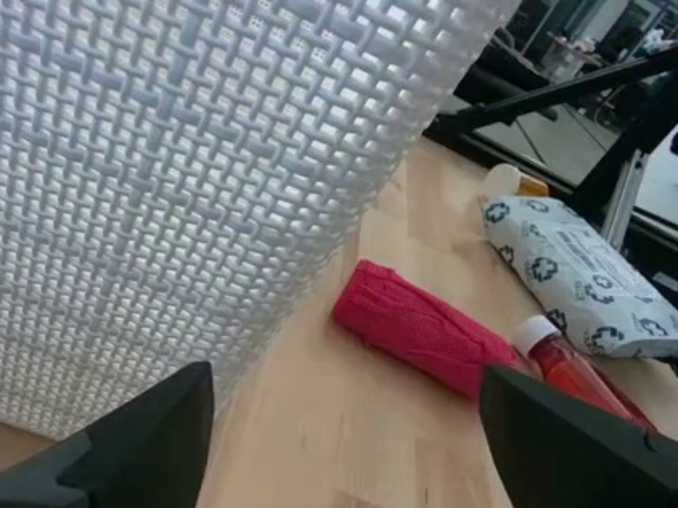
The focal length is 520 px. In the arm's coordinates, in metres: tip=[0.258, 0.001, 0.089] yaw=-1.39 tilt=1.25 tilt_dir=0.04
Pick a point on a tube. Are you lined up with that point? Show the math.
Tube: at (421, 328)
Spot straight below the gripper: below the picture
Offset right in the picture ≈ 0.105 m
Offset up in the picture ≈ 0.150 m
Picture right, in the arm's axes = (cos(yaw), sin(yaw)) = (cos(-1.39), sin(-1.39)) = (0.180, -0.984)
Picture up, in the arm's axes = (-sin(yaw), cos(yaw)) = (0.984, 0.180)
Move = offset right · picture right + offset up · picture up = 0.105 · (0.180, -0.984) + 0.150 · (0.984, 0.180) = (0.166, -0.076) m
New position = tip + move = (0.258, 0.001) + (0.166, -0.076) = (0.424, -0.075) m
Distance to move = √(0.166² + (-0.076)²) = 0.183 m
Lined up (within 0.02 m)? 0.183 ≥ 0.02, so no
